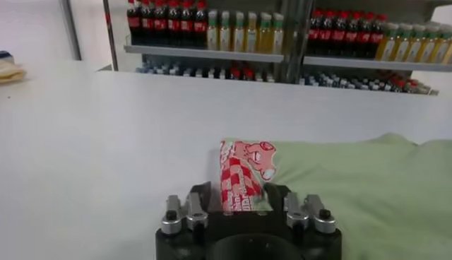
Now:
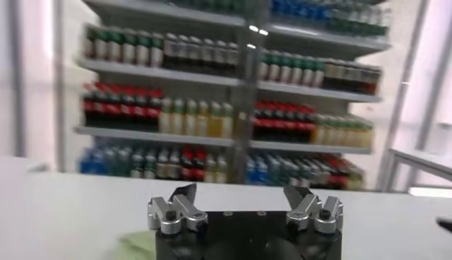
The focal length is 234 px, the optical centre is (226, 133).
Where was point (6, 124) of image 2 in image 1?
[66, 50]
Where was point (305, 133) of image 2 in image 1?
[369, 46]
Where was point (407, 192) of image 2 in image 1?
out of view
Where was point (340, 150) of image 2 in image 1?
[412, 67]
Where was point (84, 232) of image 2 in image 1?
[154, 112]
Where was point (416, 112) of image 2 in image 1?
out of view
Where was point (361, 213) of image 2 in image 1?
[445, 114]
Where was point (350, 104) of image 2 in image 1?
[436, 8]
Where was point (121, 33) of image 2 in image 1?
out of view
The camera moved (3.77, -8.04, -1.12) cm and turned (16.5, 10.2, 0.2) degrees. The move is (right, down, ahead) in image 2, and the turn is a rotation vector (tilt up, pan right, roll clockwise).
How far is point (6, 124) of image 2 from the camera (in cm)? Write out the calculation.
Same point in image 1: (66, 50)
Lens distortion: small
With the camera's turn undone = (66, 50) rotated by (-16.5, -10.2, -0.2) degrees = (9, 115)
Parallax in y = 115 − 124 = -9 px, too small to triangulate
Depth by eye ≈ 180.4 cm
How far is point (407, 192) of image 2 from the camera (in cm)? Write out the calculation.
Same point in image 1: out of view, so can't triangulate
Depth by eye ≈ 248.4 cm
